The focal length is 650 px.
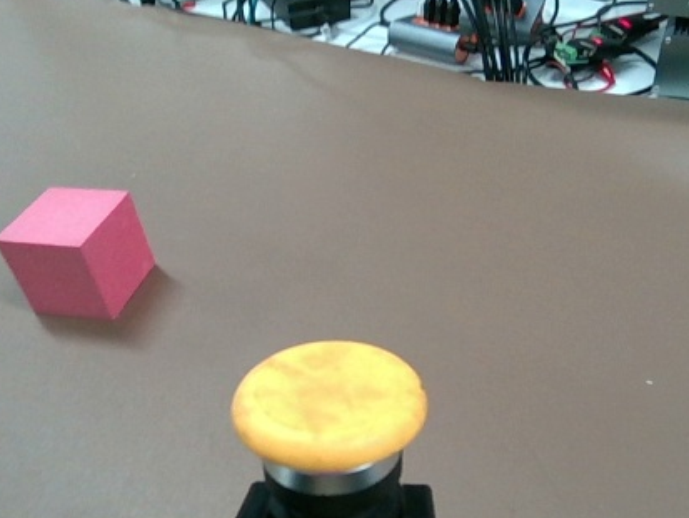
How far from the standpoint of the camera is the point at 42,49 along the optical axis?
83.1 centimetres

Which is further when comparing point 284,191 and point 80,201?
point 284,191

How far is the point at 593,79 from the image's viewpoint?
635 mm

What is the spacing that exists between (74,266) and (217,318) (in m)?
0.09

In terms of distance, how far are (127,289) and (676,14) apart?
0.52 m

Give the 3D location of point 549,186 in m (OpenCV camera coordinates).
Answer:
(0.154, -0.054, 0.482)

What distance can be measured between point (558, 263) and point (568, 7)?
489 millimetres

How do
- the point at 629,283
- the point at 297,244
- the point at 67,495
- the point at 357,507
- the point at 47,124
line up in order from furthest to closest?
the point at 47,124
the point at 297,244
the point at 629,283
the point at 67,495
the point at 357,507

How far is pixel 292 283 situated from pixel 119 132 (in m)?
0.30

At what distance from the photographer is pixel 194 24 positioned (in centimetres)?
85.2

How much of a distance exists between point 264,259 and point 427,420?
0.18 metres

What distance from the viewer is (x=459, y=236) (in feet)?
1.46

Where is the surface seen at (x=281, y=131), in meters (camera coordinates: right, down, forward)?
(-0.056, -0.114, 0.596)

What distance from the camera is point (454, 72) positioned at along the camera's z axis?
0.66m

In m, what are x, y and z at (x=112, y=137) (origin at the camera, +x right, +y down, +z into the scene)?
(-0.215, -0.111, 0.620)

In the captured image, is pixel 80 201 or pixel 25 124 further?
pixel 25 124

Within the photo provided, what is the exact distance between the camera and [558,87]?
638mm

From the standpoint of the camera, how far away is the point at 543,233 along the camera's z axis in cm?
43.9

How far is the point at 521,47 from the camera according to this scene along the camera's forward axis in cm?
69.6

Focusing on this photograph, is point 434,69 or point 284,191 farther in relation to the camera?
point 434,69

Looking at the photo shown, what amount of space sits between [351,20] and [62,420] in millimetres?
645

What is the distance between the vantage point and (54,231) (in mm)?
393

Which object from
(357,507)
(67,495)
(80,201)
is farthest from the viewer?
(80,201)
